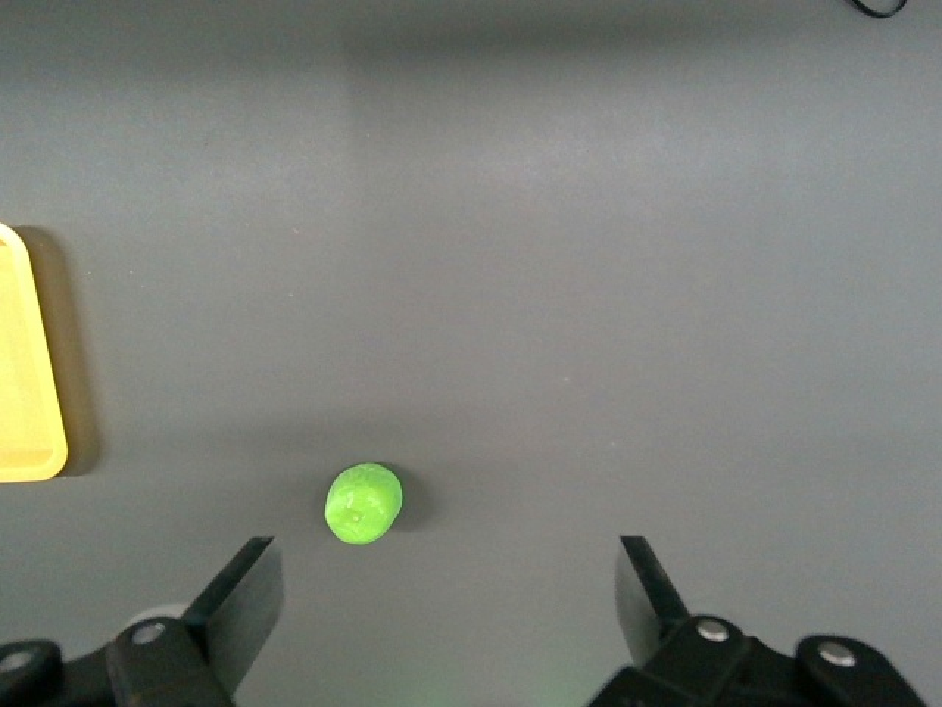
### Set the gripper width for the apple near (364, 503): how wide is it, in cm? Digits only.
7.7

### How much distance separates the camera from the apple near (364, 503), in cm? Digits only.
54.2

